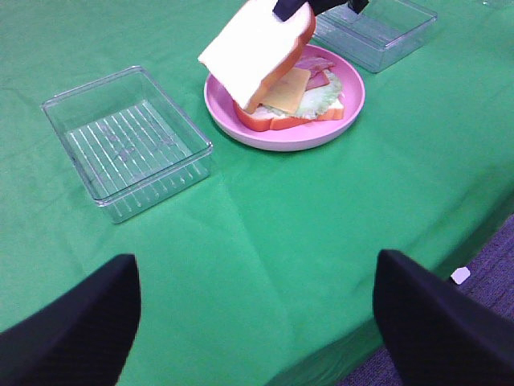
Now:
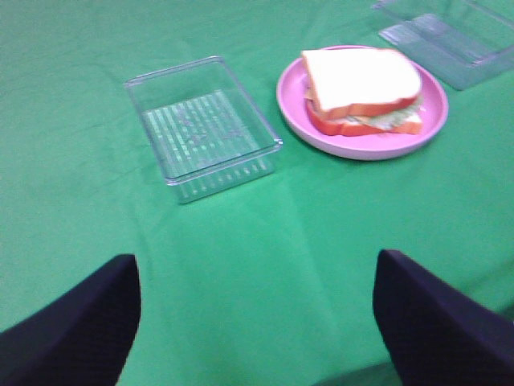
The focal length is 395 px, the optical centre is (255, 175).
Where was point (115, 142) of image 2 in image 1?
[37, 169]
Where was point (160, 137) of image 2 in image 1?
[86, 157]
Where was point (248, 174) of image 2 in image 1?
[183, 181]
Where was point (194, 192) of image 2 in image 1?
[129, 209]
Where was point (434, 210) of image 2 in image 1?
[365, 189]
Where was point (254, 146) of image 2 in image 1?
[187, 152]
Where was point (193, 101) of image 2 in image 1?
[117, 115]
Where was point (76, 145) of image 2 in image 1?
out of view
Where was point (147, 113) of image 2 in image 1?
[69, 134]
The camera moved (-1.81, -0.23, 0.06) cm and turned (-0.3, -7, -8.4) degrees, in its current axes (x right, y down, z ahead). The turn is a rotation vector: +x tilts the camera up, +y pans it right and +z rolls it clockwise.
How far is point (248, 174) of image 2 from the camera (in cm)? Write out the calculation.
Same point in image 1: (183, 181)
Lens distortion: small
Corrected for the turn = (183, 181) rotated by (0.3, 7, 8.4) degrees = (232, 172)
Disparity in x = 232 - 248 = -16 px
Pixels from centre = 232 - 255 = -23 px
Depth = (focal length * move right - pixels from centre * move ahead) / disparity = (395 * (-1.81) - (-23) * 0.06) / (-16) = (-714.95 - (-1.38)) / (-16) = -713.57 / (-16) = 44.6 cm
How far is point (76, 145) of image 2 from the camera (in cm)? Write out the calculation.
Same point in image 1: out of view, so can't triangulate
Depth by eye ~ 50.6 cm
